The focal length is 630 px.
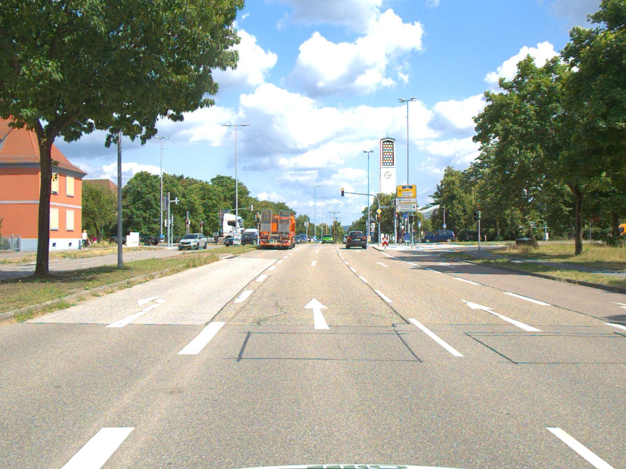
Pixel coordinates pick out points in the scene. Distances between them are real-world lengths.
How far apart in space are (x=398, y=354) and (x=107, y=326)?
4942 mm

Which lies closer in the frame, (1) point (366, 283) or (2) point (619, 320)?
(2) point (619, 320)

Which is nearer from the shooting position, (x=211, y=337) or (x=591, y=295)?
(x=211, y=337)

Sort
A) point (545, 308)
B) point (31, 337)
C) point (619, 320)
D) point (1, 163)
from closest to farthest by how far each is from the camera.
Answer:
point (31, 337) < point (619, 320) < point (545, 308) < point (1, 163)

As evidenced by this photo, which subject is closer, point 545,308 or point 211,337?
point 211,337

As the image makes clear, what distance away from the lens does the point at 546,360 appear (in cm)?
789

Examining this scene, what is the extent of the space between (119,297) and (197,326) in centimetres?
495

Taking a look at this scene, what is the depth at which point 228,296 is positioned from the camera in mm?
15321

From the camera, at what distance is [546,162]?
33.9m

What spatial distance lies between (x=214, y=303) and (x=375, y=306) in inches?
137

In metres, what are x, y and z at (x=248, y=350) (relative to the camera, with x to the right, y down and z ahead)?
(-0.85, 1.45, 8.30)

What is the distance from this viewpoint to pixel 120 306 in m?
13.2

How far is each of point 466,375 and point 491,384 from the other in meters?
0.45

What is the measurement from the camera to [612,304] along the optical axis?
1464 centimetres

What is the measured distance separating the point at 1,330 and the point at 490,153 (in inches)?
1525

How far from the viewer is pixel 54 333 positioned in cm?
957

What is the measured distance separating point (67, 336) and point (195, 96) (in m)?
12.4

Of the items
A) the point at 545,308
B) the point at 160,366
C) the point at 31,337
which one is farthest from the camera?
the point at 545,308

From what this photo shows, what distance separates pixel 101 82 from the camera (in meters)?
16.4

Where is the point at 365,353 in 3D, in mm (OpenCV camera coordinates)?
(664, 1448, 8046)

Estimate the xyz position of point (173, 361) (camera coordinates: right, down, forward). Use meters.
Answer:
(-1.65, 1.43, 7.50)

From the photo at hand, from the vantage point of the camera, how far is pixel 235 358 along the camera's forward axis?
7732 millimetres

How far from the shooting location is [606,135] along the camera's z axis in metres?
24.7
